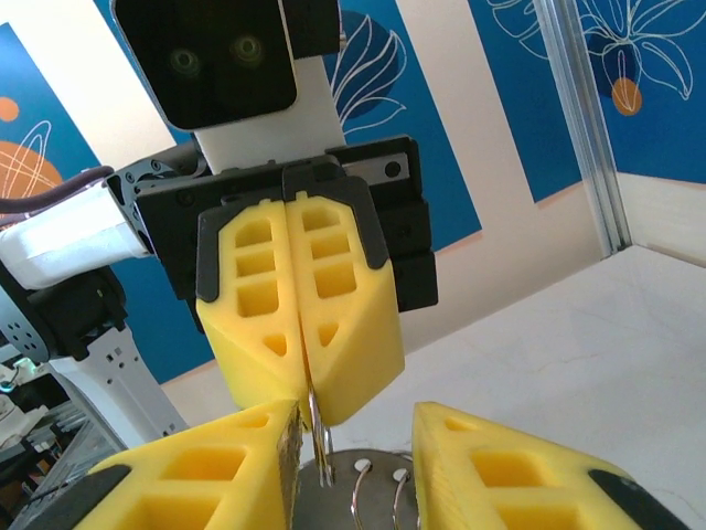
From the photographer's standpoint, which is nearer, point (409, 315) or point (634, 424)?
point (634, 424)

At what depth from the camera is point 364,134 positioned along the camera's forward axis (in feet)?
2.391

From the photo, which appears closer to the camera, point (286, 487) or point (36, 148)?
point (286, 487)

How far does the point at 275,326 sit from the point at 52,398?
1.464m

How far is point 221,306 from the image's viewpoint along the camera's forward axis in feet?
0.345

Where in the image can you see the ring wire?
[319, 437]

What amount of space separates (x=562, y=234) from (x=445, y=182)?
0.259m

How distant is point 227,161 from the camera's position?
0.507 feet

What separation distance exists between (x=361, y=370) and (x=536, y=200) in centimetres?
79.1

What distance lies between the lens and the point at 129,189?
0.850 ft

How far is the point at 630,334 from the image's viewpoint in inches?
23.34

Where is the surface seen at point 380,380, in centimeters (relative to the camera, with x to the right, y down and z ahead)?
(0.7, 2.9, 10.9)

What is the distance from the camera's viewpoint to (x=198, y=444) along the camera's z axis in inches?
2.79

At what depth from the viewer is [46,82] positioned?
65.1 cm

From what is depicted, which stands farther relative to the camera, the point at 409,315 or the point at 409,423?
the point at 409,315

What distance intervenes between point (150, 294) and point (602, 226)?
33.35 inches

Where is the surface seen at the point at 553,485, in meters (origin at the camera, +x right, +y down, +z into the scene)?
(0.029, 0.031, 0.061)

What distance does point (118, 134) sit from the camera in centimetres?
68.4
